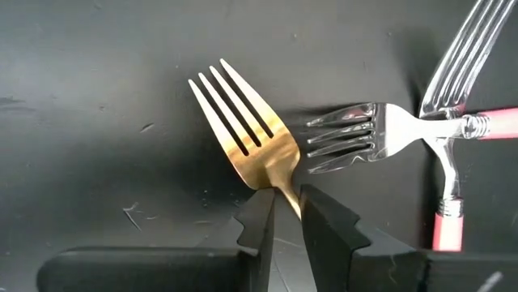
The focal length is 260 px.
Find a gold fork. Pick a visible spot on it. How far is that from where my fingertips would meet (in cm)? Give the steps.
Where the fingertips would meet: pixel (285, 194), depth ≈ 11.0 cm
Gold fork: pixel (265, 165), depth ≈ 10.6 cm
Ahead = object depth - fingertip depth = 10.6 - 11.0 = -0.4 cm
Right of the fingertips ≈ -0.9 cm
Down from the fingertips ≈ -1.2 cm
Straight-line distance = √(ahead² + right² + down²) = √((-0.4)² + (-0.9)² + (-1.2)²) = 1.6 cm
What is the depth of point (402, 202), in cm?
13.0
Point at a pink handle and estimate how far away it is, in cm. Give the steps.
Pixel: (448, 224)
Edges: (434, 232), (462, 234)
Size in the image = √((462 - 434)² + (234 - 232)²) = 28 px
Actual size ≈ 1.4 cm
Distance = focal length · actual size / size in the image = 260 · 1.4 / 28 = 13.0 cm
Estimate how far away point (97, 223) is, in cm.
10.0
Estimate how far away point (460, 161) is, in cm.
13.3
